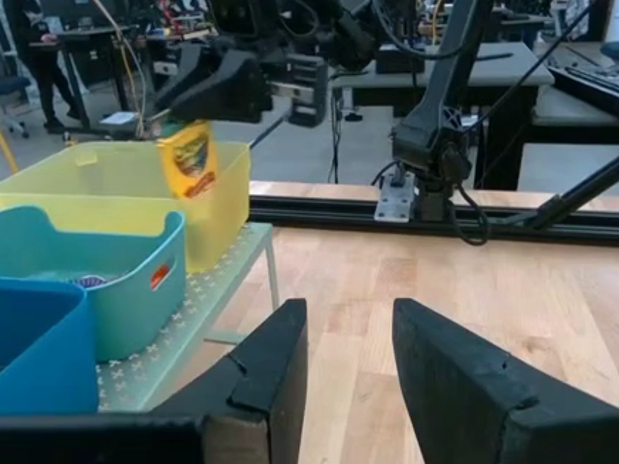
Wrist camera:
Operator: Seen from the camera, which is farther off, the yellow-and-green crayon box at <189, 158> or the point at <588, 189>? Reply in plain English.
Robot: In terms of distance to the camera, between the yellow-and-green crayon box at <189, 158> and the point at <588, 189> the larger belongs to the point at <588, 189>.
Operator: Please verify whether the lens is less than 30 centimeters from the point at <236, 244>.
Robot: No.
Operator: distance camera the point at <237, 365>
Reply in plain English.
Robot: The point at <237, 365> has a depth from the camera of 7.1 centimeters.
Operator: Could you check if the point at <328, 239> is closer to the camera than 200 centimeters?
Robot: Yes.
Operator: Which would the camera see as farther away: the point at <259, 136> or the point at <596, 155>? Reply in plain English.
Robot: For the point at <259, 136> versus the point at <596, 155>, the deeper object is the point at <259, 136>.
